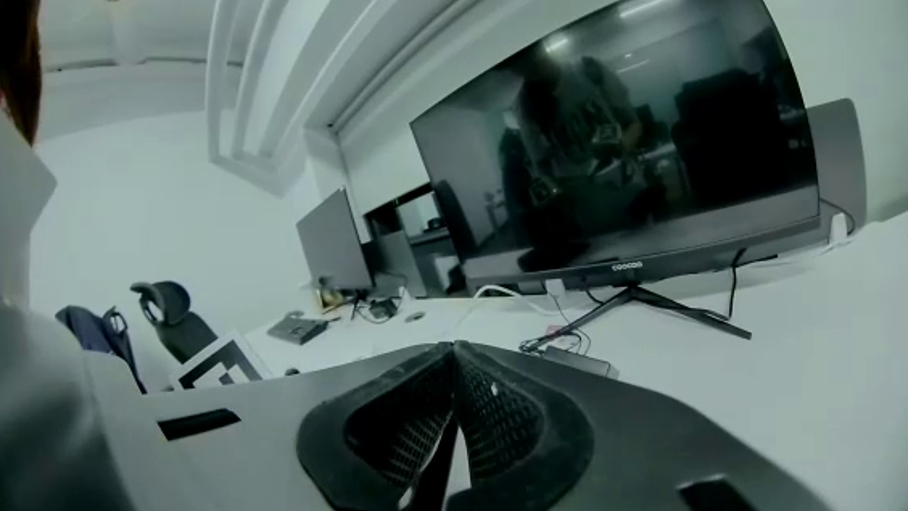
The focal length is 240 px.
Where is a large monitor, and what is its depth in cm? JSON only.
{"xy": [329, 234], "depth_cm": 90.9}
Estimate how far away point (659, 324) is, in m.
0.287
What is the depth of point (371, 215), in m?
1.440
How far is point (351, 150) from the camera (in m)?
1.347
